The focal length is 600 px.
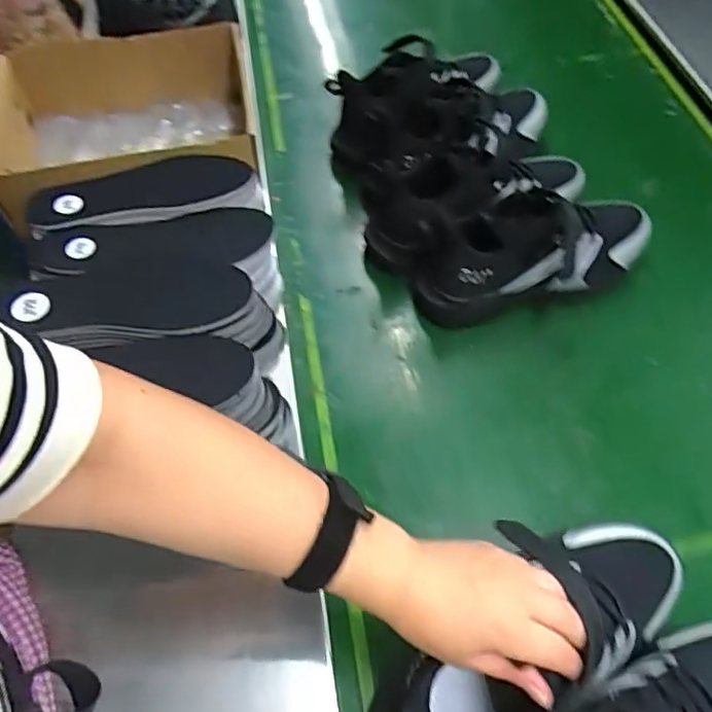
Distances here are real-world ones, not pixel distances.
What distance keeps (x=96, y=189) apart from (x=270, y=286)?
17.8 cm

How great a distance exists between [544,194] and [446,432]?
241 mm

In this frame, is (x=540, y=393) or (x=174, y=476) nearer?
(x=174, y=476)

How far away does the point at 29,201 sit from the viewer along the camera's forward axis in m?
0.54

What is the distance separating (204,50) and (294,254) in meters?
0.26

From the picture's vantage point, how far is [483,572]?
0.34m

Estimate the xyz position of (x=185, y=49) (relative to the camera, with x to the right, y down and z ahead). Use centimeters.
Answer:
(-19.4, -34.8, 67.7)

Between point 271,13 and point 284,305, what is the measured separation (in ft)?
1.81

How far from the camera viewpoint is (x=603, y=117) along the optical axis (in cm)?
77.0

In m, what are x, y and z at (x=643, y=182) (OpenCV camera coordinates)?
(0.339, -0.204, 0.702)

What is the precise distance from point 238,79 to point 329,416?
421 millimetres

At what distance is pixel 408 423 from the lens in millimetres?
565

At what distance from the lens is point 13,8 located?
990 millimetres

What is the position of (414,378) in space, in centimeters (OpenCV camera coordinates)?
(5.6, 2.1, 57.8)

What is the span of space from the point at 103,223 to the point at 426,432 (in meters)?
0.35

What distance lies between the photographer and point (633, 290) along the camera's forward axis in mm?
636

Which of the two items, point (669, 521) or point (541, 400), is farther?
point (541, 400)

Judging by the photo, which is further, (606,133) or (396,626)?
(606,133)

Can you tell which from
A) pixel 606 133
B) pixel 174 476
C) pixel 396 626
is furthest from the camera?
pixel 606 133

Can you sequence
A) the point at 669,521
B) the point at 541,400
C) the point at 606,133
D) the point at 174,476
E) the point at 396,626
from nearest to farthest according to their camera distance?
the point at 174,476 < the point at 396,626 < the point at 669,521 < the point at 541,400 < the point at 606,133

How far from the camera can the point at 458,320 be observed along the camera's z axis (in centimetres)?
58.8

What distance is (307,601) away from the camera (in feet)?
2.07

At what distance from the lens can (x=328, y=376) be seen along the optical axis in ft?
1.90
